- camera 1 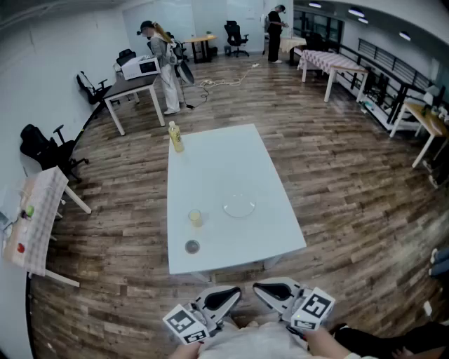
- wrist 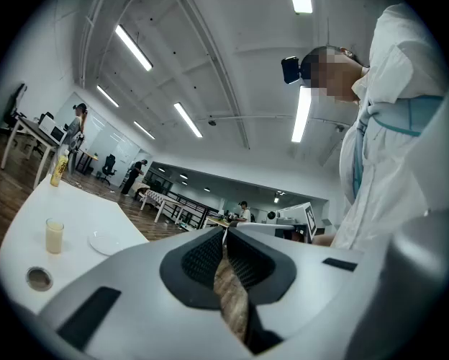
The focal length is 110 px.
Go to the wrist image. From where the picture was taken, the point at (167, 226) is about 2.83 m away.
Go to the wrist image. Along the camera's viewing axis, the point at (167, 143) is 5.59 m out.
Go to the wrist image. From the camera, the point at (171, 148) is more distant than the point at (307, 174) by 2.53 m.
